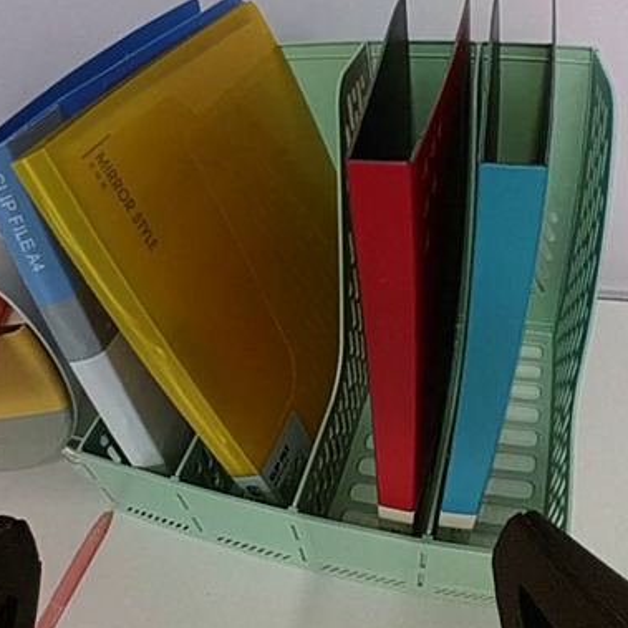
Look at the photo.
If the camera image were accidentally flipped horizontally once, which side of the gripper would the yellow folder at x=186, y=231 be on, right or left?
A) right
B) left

A

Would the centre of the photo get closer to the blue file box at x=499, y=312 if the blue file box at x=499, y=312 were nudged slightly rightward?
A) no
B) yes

A

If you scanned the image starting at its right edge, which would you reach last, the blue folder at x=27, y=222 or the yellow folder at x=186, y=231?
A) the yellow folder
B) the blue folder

B

